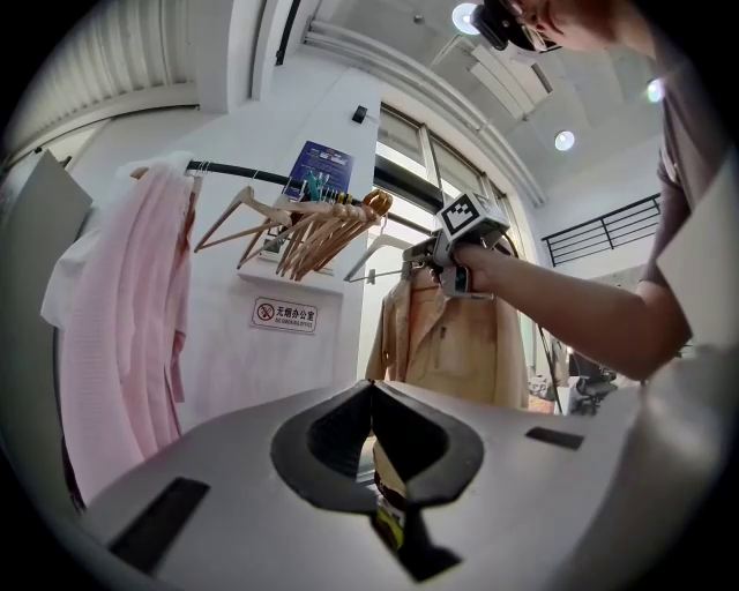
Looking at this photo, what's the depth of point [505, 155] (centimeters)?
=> Approximately 247.6 centimeters.
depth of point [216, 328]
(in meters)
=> Roughly 0.523 meters.
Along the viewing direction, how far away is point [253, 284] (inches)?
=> Approximately 24.0 inches.
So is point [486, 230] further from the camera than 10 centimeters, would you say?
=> Yes
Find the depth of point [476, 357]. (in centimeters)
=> 36.1 centimeters.
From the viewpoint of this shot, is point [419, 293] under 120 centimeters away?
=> Yes
